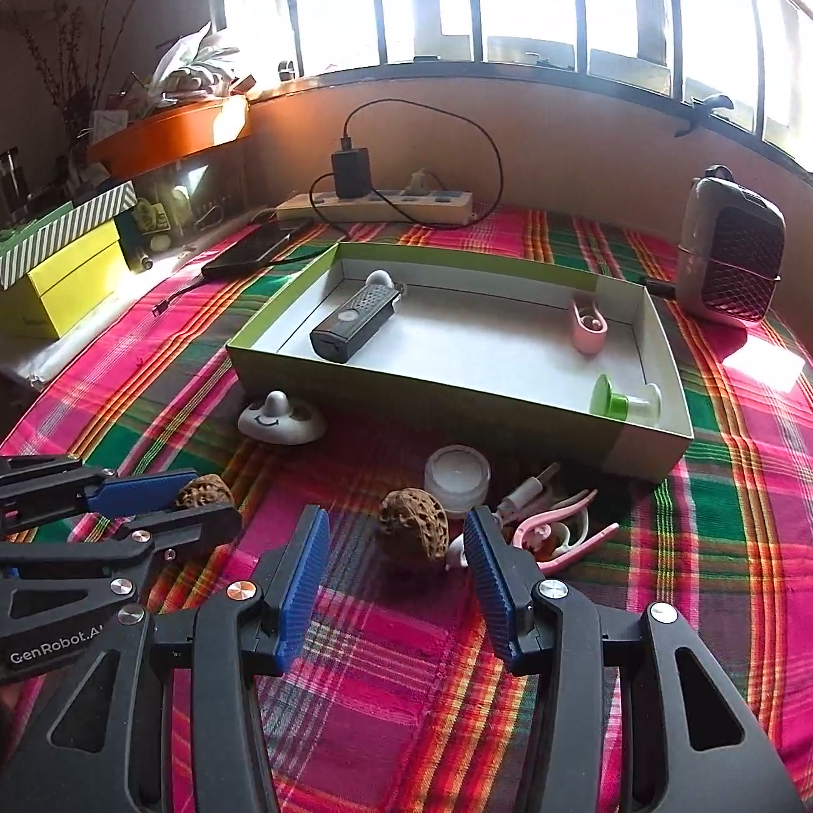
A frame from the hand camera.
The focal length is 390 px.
The walnut near (x=411, y=518) has a width of 25 mm.
The distance between the lens and the walnut near (x=411, y=518) is 128 mm.
The image puts the pink clip near (x=588, y=323) at a depth of 228 mm.
